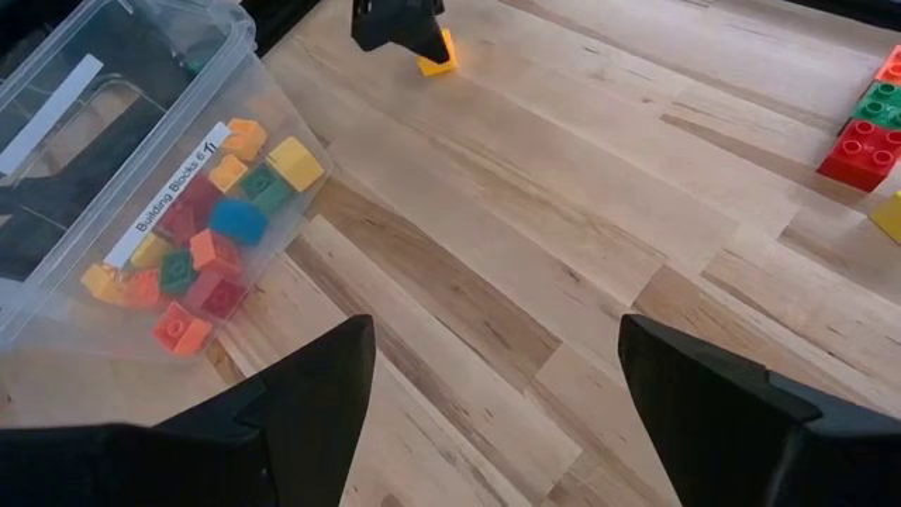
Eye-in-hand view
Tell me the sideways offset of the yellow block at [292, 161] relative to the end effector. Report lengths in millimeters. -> 145 millimeters left.
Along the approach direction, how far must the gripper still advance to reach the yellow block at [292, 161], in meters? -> 0.274 meters.
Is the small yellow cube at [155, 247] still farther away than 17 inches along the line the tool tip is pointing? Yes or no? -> No.
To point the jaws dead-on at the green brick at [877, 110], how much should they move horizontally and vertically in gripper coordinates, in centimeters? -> 24.9 centimeters right and 4.0 centimeters up.
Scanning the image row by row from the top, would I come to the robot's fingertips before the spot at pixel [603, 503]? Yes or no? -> Yes.
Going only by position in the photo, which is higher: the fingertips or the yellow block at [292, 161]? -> The yellow block at [292, 161].
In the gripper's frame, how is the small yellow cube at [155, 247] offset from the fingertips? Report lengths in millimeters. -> 207 millimeters left, 43 millimeters down and 179 millimeters forward.
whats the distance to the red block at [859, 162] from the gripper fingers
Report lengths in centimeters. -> 29.5 centimeters.
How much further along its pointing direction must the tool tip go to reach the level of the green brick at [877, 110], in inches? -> 7.9 inches.
